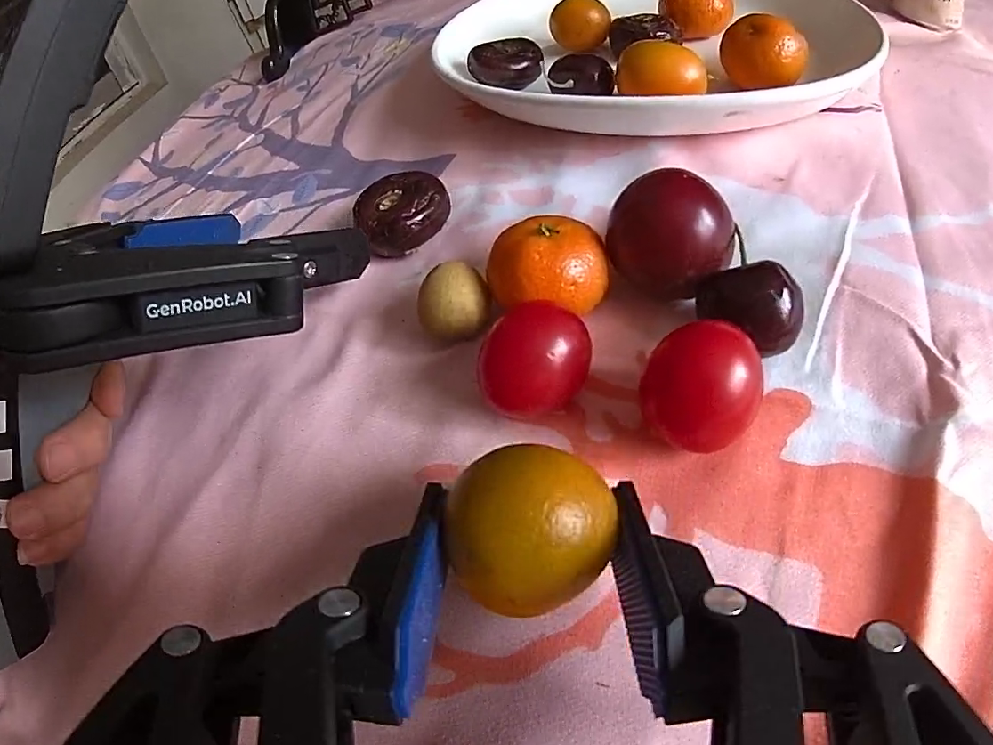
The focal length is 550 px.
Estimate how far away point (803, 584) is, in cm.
10.9
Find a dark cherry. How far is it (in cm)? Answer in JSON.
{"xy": [751, 307], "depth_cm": 13.7}
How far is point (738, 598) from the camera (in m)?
0.076
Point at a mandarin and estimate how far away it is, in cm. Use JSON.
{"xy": [548, 265], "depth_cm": 15.4}
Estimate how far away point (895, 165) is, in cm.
18.7
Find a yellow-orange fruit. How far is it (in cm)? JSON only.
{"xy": [533, 530], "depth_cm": 9.6}
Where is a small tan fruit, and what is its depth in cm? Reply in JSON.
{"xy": [455, 301], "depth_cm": 16.5}
